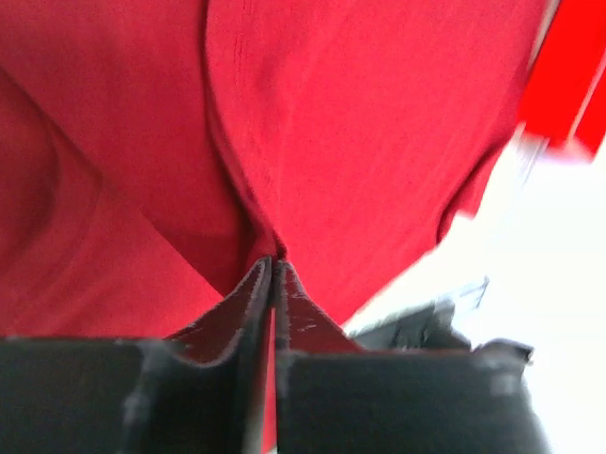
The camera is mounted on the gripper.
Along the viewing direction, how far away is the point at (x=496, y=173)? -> 61.2 cm.
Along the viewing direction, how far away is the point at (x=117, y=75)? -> 17.0 cm.
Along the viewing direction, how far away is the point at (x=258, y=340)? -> 8.3 cm.
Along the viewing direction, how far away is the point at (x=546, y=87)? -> 53.3 cm.
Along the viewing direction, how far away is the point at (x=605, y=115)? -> 70.9 cm.
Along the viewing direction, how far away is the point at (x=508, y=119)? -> 54.1 cm.
